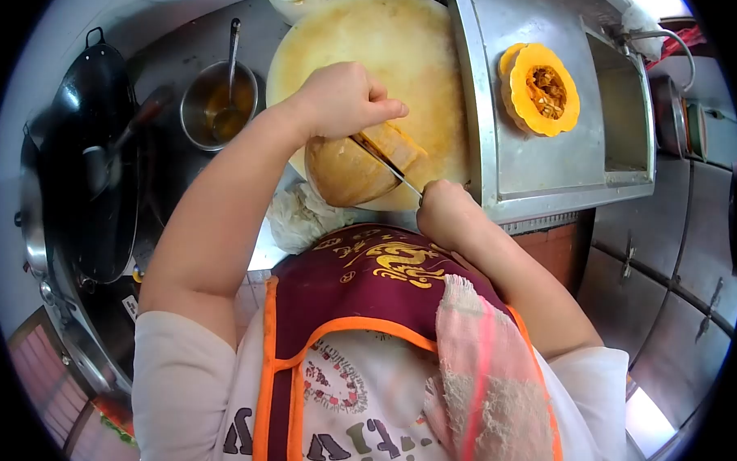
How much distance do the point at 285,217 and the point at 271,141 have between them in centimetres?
26.0

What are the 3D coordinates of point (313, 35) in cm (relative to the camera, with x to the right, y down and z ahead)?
(-8.8, -30.8, 30.3)

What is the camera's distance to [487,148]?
1.096 feet

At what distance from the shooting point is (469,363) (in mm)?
122

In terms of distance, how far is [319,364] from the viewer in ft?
0.48

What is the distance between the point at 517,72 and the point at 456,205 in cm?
23.6

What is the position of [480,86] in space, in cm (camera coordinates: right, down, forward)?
(16.9, -21.2, 30.3)

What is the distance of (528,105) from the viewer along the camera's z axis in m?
0.28

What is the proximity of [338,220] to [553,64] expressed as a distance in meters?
0.48

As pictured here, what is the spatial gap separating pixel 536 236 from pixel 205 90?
67.98 inches

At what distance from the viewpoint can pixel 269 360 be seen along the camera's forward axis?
0.14 m

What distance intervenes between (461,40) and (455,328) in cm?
39.5

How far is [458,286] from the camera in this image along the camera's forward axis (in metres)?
0.14

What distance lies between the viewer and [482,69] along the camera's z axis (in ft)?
0.96

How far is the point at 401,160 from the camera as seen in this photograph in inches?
10.57

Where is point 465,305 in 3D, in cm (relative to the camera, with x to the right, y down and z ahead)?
(5.8, 4.5, 13.9)

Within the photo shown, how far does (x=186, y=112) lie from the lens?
0.34 metres
